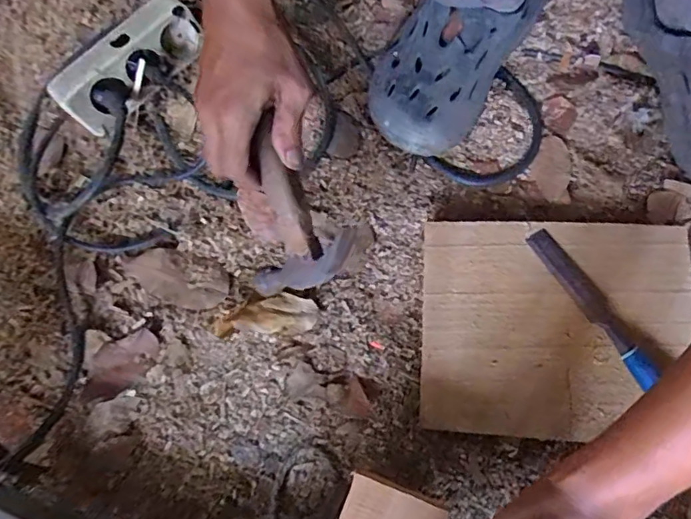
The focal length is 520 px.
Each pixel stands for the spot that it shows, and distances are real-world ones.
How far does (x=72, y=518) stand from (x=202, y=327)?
192mm

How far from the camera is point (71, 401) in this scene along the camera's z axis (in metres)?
0.509

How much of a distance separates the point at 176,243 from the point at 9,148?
0.659 feet

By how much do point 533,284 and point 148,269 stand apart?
0.373 metres

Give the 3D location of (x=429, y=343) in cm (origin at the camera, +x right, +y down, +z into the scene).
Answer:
(7.8, 7.7, 46.6)

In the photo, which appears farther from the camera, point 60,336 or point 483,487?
point 60,336

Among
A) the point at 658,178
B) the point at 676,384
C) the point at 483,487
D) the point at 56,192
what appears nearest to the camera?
the point at 676,384

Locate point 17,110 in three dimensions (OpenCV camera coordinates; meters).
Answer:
(-0.340, -0.156, 0.592)

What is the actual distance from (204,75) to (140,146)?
20.5 cm

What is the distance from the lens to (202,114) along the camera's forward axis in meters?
0.403

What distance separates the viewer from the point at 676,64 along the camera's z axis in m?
0.485

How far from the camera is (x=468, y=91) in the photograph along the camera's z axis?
1.696 feet

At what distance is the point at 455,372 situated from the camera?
0.454 metres

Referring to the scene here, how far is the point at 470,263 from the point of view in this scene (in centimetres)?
47.7

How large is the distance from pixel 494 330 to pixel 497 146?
8.03 inches

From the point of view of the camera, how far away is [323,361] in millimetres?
498

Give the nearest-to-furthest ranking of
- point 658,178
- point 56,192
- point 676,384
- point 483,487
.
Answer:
point 676,384 → point 483,487 → point 658,178 → point 56,192

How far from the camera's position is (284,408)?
493 mm

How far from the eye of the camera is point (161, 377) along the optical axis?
0.514 metres

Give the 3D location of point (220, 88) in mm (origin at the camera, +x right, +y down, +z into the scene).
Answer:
(-88, -124, 389)

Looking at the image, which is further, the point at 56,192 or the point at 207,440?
the point at 56,192

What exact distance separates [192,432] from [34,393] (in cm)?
15.2
